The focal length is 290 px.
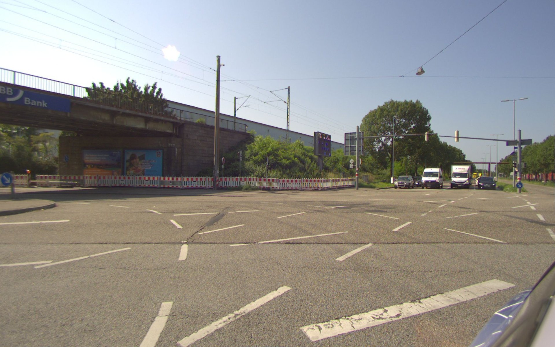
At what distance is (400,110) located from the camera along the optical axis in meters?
42.5

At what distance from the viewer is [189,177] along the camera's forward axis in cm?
2597

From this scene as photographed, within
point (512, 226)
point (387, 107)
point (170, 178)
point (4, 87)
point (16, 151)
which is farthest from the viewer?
point (387, 107)

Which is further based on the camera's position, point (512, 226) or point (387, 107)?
point (387, 107)

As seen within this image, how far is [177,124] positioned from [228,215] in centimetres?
2134

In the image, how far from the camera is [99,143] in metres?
27.3

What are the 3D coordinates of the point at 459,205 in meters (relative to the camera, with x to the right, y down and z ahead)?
(7.54, 1.38, 11.65)

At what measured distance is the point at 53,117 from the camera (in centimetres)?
2162

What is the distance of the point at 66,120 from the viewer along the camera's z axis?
73.2 ft

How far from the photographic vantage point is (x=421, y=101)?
1694 inches

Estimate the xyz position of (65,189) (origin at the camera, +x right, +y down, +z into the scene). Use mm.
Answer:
(-16403, 1483, 22619)

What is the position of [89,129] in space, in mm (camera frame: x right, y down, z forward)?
(-17588, -3706, 27443)

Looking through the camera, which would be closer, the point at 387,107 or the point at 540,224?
the point at 540,224

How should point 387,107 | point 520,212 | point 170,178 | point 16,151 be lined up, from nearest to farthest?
1. point 520,212
2. point 170,178
3. point 16,151
4. point 387,107

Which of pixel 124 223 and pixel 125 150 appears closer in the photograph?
pixel 124 223

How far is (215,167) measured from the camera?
83.9 ft

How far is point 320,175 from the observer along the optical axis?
3212 centimetres

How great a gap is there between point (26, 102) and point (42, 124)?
775 centimetres

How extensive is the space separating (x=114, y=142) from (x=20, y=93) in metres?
9.80

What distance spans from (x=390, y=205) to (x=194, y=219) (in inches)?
310

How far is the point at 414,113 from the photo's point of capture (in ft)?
144

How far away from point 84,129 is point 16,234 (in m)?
24.3

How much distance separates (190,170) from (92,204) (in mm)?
16243
